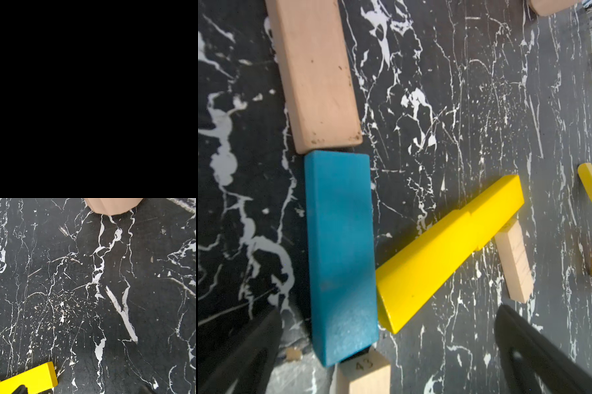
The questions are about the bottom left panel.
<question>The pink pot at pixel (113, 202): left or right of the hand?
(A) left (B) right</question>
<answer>B</answer>
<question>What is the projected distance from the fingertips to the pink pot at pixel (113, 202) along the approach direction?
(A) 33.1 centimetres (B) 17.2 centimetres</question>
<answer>B</answer>
